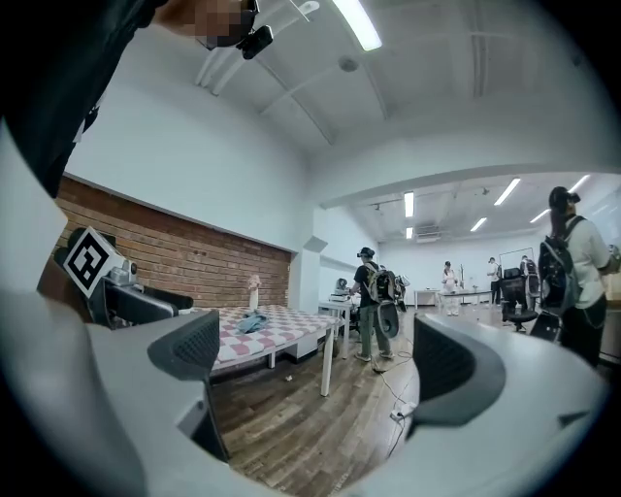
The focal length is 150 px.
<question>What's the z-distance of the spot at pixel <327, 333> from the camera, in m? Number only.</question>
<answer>1.116</answer>
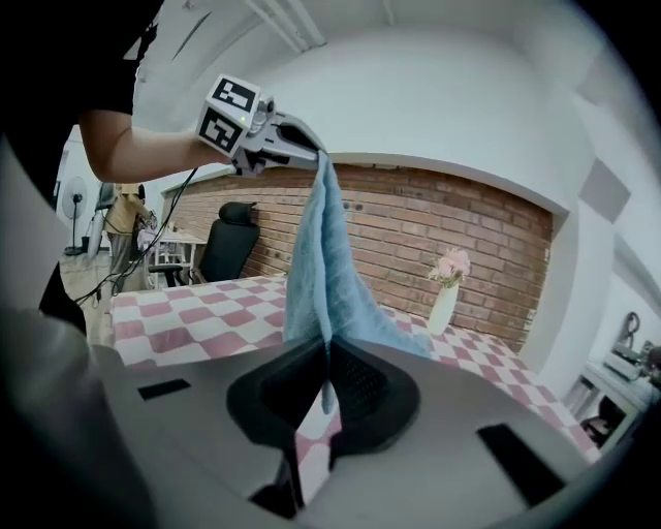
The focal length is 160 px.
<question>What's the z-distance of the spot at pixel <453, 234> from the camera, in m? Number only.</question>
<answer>0.601</answer>
